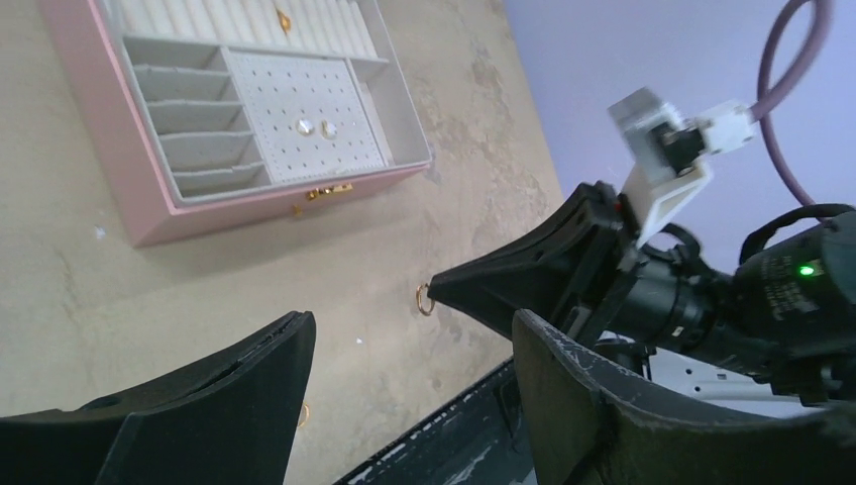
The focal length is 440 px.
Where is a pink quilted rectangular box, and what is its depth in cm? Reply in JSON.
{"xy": [244, 101], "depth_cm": 28.1}
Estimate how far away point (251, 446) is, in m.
0.097
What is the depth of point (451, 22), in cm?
65.1
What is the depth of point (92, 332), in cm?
25.5
